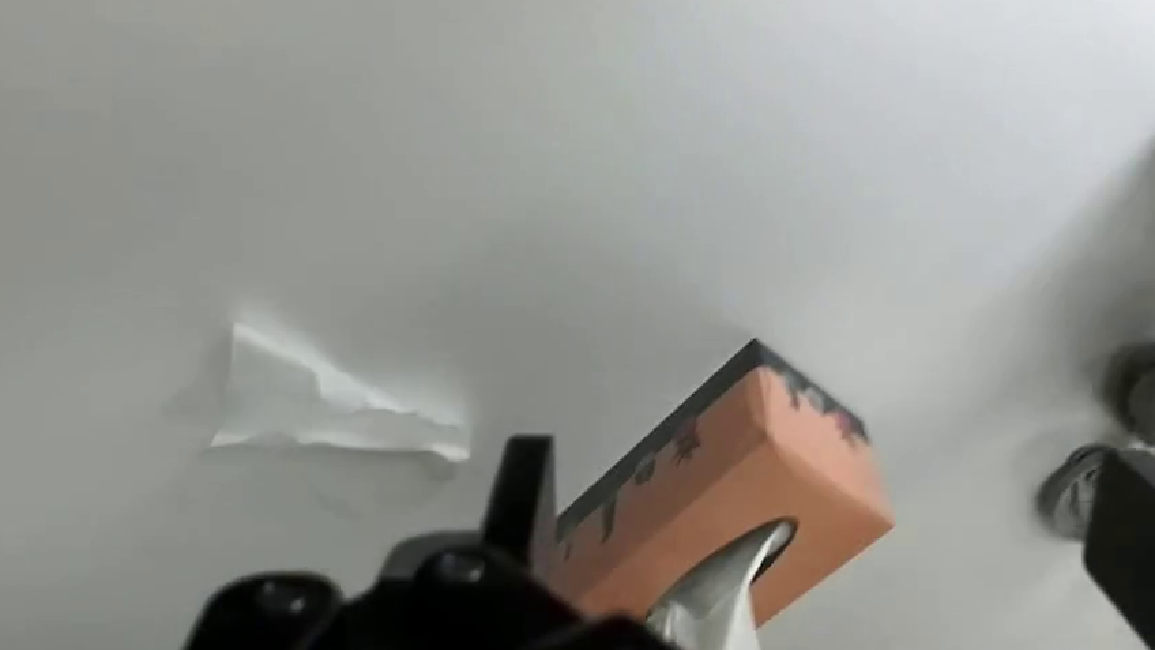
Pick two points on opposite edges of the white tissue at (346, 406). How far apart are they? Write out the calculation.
True size ≈ 18.1 cm
Edges: (226, 384), (468, 430)
Apparent size = √((468 − 226)² + (430 − 384)²) = 246 px
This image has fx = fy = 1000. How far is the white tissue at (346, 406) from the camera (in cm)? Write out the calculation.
Distance from the camera = focal length × true size ÷ apparent size = 1000 × 18.1 ÷ 246 = 73.6 cm
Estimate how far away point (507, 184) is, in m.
0.670
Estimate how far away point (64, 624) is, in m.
0.896
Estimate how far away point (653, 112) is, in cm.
64.3
